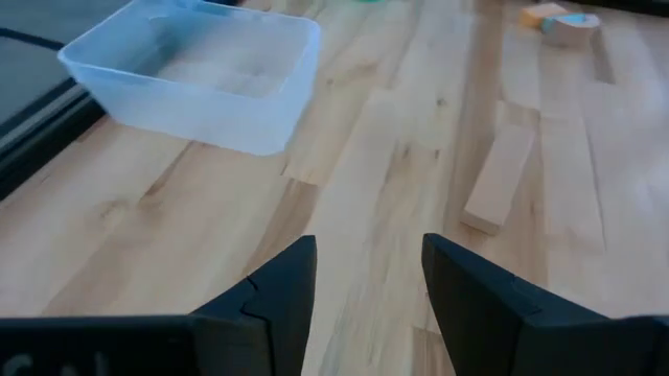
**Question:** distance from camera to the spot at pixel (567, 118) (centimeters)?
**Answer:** 34.8 cm

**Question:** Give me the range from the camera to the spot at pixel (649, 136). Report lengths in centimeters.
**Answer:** 33.6 cm

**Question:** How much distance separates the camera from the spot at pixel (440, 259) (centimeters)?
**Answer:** 9.0 cm

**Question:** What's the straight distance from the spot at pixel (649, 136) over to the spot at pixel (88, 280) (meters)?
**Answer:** 0.506 m

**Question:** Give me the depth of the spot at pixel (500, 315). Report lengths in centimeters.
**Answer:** 6.4 cm

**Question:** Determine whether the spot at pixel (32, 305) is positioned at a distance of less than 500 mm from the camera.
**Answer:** Yes

